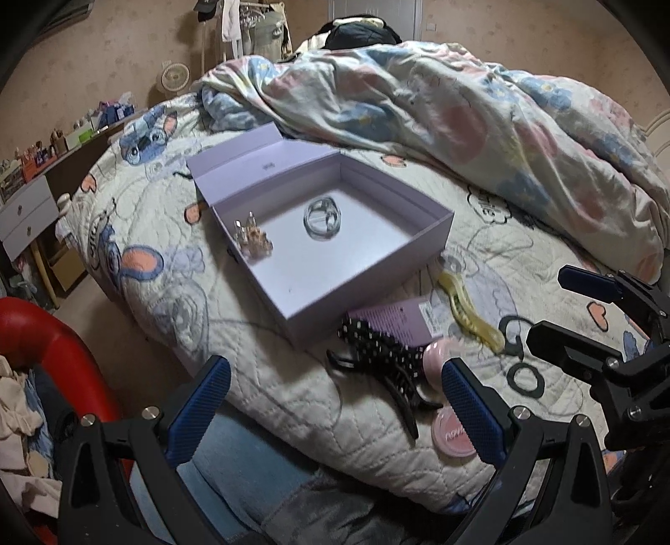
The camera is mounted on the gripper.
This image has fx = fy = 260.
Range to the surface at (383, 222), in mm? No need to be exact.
343
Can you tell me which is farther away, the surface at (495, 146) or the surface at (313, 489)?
surface at (495, 146)
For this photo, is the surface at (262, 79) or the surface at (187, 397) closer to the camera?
surface at (187, 397)
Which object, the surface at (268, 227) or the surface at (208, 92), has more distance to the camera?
surface at (208, 92)
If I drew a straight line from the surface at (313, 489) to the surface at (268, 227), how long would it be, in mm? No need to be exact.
329
